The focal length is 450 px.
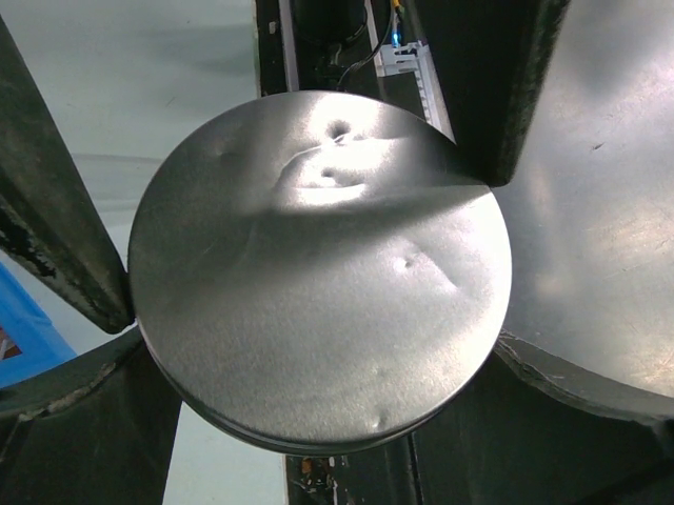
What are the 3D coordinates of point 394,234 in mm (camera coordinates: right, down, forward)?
(12, -4, 98)

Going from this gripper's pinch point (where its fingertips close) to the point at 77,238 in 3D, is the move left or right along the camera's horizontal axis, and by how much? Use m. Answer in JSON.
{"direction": "left", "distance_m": 0.040}

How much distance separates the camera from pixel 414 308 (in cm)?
9.2

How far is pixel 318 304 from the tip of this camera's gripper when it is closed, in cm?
5.9

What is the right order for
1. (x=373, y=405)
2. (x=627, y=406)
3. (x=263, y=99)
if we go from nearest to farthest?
(x=627, y=406), (x=373, y=405), (x=263, y=99)

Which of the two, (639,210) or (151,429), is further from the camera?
(639,210)

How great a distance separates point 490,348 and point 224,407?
2.05 inches

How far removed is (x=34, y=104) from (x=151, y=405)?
6.5 centimetres

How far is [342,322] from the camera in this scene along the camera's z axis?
8.9 centimetres

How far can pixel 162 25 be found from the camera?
0.441 m

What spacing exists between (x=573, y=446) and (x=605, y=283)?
13.32 inches

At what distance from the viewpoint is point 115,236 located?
369 mm

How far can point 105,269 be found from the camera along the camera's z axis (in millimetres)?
86

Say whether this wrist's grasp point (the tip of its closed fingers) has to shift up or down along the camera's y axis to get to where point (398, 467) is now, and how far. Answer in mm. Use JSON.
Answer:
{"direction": "down", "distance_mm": 132}

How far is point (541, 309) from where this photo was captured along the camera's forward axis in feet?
1.145

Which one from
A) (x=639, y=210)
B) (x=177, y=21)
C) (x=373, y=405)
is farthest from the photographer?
(x=177, y=21)

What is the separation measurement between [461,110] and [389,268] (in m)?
0.042

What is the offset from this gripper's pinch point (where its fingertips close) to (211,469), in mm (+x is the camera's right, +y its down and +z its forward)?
(-83, 135, 166)

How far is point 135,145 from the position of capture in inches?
15.65

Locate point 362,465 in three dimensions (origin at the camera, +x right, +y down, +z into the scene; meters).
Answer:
(0.018, 0.149, 0.315)

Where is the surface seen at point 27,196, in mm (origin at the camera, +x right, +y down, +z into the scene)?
(-46, -8, 66)

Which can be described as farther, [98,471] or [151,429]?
[151,429]

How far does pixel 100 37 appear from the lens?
0.436 metres

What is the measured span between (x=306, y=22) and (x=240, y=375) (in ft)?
1.285

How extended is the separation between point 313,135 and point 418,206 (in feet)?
0.099

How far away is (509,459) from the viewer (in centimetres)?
9.1
